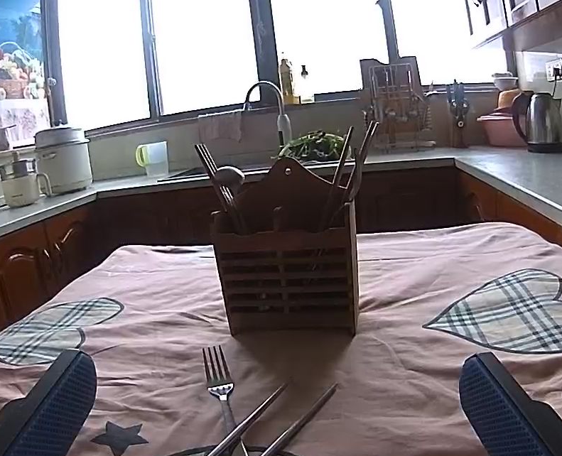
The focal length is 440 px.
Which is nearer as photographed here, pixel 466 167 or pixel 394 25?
pixel 466 167

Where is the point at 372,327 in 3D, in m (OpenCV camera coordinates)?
(0.099, 0.107, 0.460)

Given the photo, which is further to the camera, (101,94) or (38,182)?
(101,94)

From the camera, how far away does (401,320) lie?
463 mm

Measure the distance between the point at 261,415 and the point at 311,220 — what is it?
227 millimetres

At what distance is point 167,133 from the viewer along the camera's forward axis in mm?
2203

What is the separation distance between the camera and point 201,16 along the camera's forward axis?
2.236 meters

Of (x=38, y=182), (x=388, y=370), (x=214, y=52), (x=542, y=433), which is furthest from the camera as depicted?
(x=214, y=52)

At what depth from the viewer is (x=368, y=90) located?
1818mm

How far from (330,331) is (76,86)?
258.6 centimetres

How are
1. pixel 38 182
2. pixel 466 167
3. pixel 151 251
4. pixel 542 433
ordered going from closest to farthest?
1. pixel 542 433
2. pixel 151 251
3. pixel 466 167
4. pixel 38 182

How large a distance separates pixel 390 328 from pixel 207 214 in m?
1.287

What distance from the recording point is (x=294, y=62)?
220.2 centimetres

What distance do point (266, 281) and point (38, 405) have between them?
0.386 metres

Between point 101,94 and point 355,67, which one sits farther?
point 101,94

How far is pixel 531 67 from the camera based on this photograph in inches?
69.86

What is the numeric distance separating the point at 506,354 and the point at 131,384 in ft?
1.163

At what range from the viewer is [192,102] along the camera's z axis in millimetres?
2361

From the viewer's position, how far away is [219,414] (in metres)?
0.335

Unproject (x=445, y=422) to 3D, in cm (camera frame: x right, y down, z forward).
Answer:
(12.2, 14.4, 28.5)

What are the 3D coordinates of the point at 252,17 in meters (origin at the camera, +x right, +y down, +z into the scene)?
(-0.151, -1.140, 2.177)

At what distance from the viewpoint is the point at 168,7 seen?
2.251 metres

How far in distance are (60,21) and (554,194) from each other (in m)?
2.821
